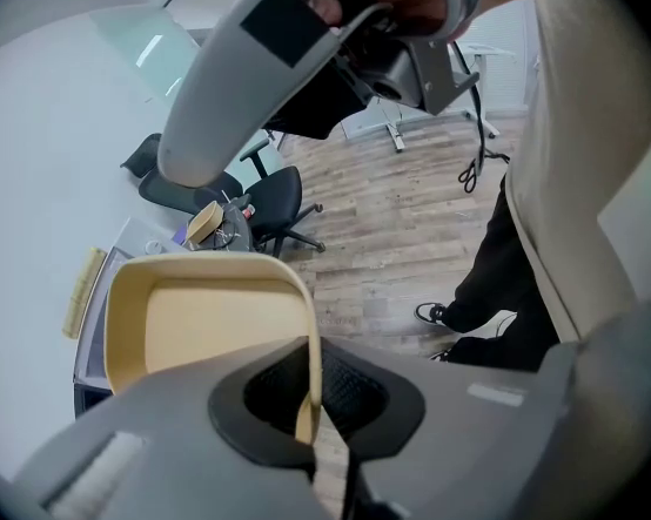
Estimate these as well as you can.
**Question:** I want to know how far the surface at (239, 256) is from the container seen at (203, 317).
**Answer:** I'd say 6 cm.

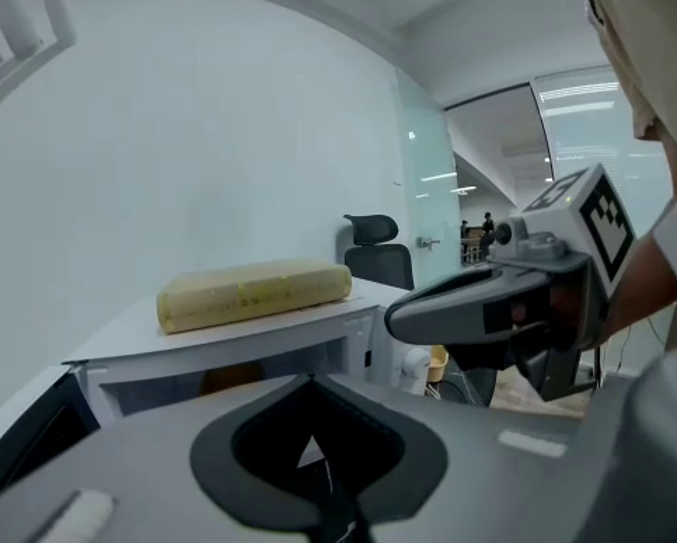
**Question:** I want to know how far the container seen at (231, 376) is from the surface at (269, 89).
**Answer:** I'd say 109 cm.

